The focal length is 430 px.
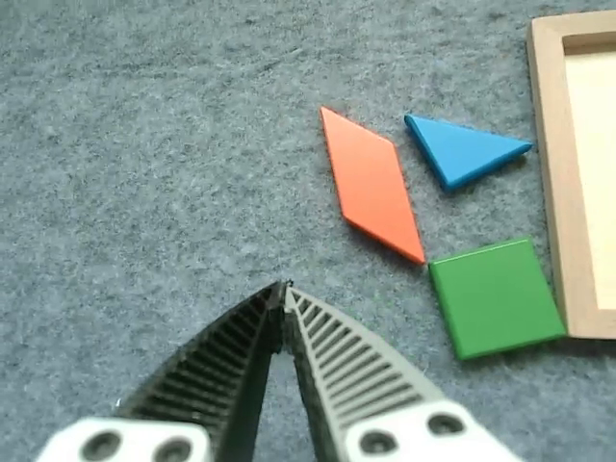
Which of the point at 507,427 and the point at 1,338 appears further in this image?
the point at 1,338

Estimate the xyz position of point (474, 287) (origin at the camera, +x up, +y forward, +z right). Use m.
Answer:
(-0.019, 0.148, 0.057)

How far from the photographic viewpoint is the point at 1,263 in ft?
0.65

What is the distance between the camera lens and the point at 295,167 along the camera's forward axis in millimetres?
181

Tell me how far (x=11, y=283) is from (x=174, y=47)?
0.432 feet

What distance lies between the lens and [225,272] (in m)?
0.18

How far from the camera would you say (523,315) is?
14.3 cm

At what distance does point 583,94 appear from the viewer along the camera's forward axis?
0.16 m

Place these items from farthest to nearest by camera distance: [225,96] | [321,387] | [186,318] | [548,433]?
[225,96], [186,318], [548,433], [321,387]

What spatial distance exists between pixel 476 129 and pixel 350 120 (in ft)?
0.16

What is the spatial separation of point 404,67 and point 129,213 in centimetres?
13.4

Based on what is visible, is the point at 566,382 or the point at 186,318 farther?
the point at 186,318

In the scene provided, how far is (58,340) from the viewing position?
0.18 meters

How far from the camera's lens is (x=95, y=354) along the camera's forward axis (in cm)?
17.9

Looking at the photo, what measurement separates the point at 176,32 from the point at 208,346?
0.556 ft

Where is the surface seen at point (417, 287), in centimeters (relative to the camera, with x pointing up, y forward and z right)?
(-2.1, 16.1, 4.0)

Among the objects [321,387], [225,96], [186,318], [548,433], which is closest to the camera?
[321,387]

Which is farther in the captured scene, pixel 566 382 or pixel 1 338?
pixel 1 338

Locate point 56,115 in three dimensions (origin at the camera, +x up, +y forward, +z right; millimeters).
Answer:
(57, 213, -123)

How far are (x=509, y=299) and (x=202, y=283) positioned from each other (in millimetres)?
114

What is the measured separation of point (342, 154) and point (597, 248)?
0.10 metres

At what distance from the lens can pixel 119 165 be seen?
19.9cm

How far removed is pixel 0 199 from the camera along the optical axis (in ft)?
0.68
